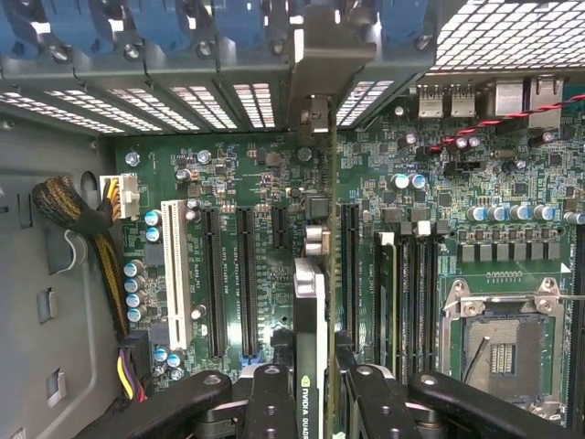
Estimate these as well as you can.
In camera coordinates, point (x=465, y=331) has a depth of 8.7 in.
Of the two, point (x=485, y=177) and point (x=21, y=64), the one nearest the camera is point (x=21, y=64).
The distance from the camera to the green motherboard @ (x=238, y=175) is 8.4 in.
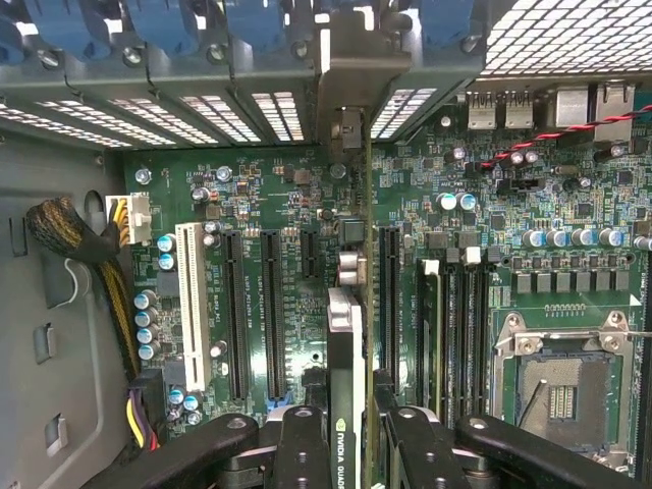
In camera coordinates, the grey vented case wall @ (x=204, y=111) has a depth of 5.1 in.
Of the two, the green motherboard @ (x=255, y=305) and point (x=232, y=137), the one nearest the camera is point (x=232, y=137).
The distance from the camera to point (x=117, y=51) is 3.7 in.
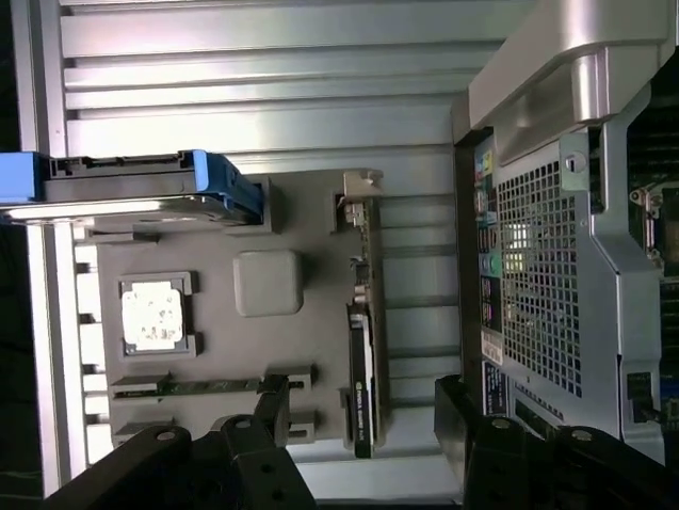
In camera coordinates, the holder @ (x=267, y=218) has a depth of 11.2 in.
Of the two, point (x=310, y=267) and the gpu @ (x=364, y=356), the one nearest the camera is the gpu @ (x=364, y=356).
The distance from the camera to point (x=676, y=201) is 12.3 in.
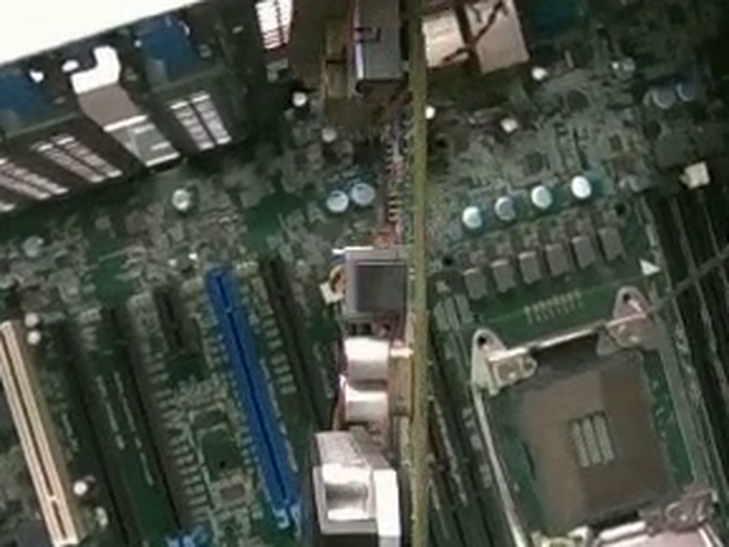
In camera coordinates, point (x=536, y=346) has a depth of 14.6 in.
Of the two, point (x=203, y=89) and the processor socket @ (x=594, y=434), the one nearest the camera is point (x=203, y=89).
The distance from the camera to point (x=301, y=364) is 14.3 in.
